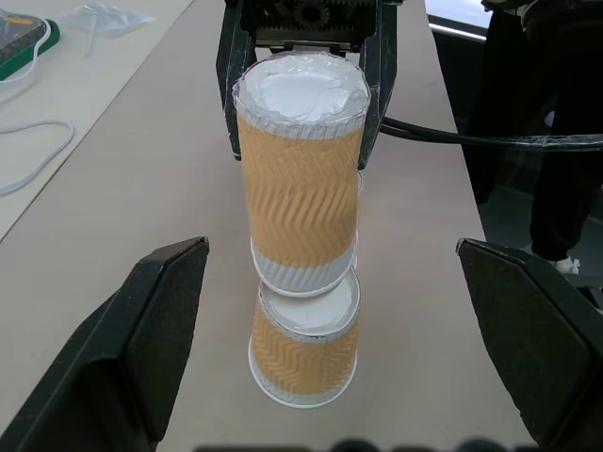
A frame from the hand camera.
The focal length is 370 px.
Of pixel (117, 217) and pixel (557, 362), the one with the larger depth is pixel (117, 217).
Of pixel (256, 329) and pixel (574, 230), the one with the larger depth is pixel (574, 230).
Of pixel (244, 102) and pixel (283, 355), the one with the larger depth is pixel (283, 355).
